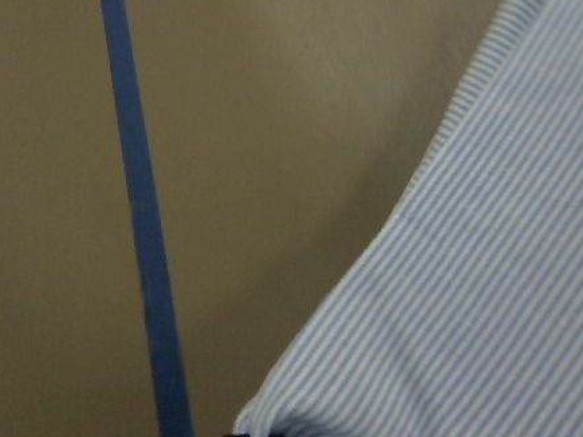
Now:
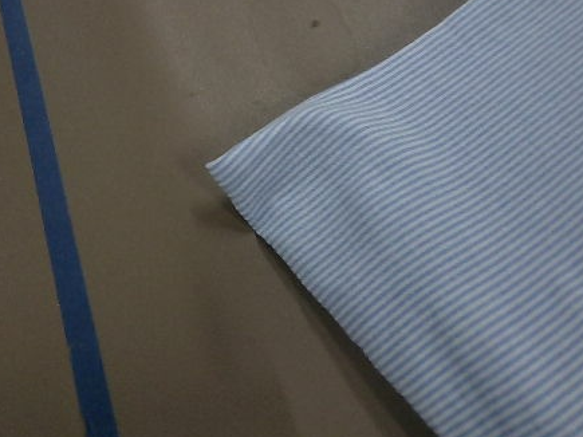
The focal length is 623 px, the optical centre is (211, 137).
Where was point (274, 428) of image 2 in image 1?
out of view
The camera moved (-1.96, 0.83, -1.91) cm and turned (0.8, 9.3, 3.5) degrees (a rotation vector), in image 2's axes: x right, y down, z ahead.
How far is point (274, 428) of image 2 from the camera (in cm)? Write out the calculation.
Same point in image 1: out of view, so can't triangulate
Depth by eye ≈ 19.2 cm
